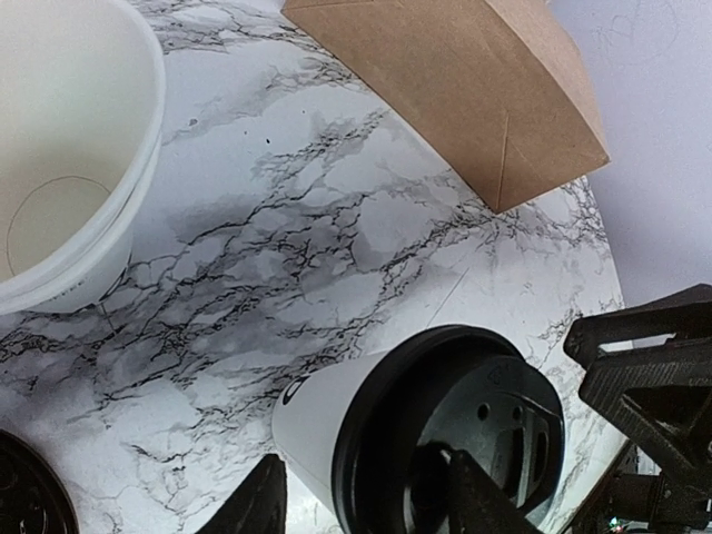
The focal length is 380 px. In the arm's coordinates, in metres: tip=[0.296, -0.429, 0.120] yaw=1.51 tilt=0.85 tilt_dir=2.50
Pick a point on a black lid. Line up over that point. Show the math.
Black lid: pixel (456, 389)
Going straight down, the gripper lands at: (366, 469)
Offset right in the picture ≈ 0.018 m
Offset up in the picture ≈ 0.022 m
Picture right, in the arm's axes = (cos(yaw), sin(yaw)) = (cos(1.51), sin(1.51)) = (0.061, 0.998)
Picture up, in the arm's axes = (-sin(yaw), cos(yaw)) = (-0.998, 0.061)
Move = offset right × picture right + offset up × picture up = 0.018 × (0.061, 0.998) + 0.022 × (-0.998, 0.061) = (-0.021, 0.019) m
Goal = tip + move = (0.296, -0.429) + (-0.021, 0.019) = (0.275, -0.410) m
Length of the move = √((-0.021)² + 0.019²) = 0.028 m
Lined up before moving (within 0.02 m)? 0.028 ≥ 0.02, so no
